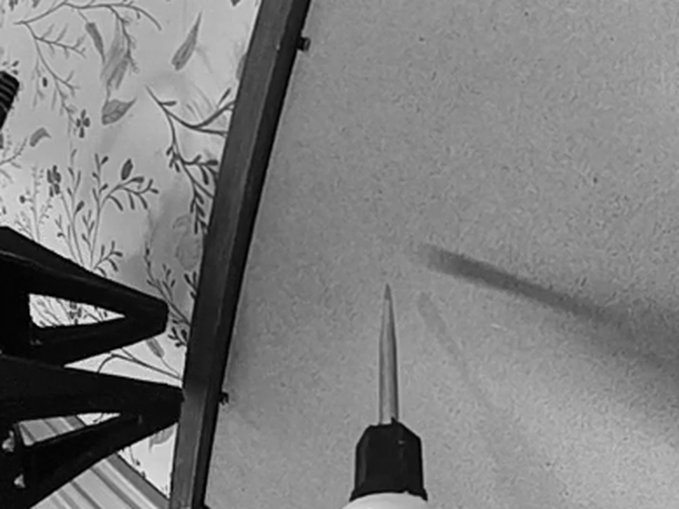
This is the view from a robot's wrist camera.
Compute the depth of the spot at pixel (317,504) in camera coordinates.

Estimated at 7.9 inches.

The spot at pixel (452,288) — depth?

Roughly 6.5 inches from the viewpoint.

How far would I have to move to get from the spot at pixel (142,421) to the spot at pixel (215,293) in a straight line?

About 2.2 inches apart.

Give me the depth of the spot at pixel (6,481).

Depth: 6.7 inches.

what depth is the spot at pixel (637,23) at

5.0 inches from the camera.

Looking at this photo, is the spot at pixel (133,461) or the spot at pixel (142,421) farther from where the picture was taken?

That's the spot at pixel (133,461).

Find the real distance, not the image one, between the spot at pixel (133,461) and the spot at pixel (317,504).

About 5.4 inches apart.

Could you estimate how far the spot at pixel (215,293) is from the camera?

Somewhere near 8.7 inches.

